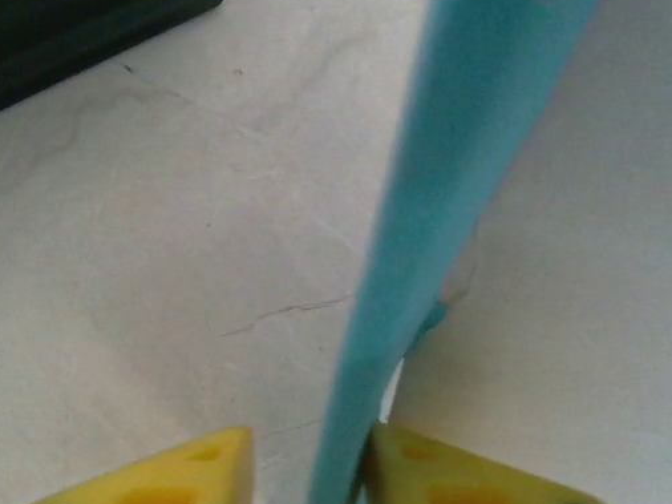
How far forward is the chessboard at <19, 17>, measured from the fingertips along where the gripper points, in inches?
Estimated 1.4 in.
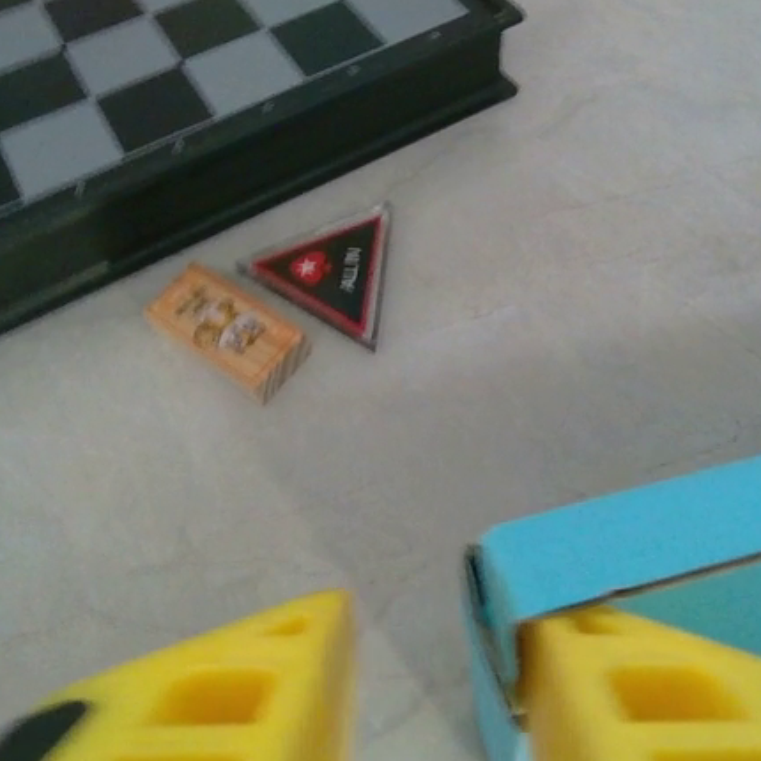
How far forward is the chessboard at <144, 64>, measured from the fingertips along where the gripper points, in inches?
Estimated 10.0 in.
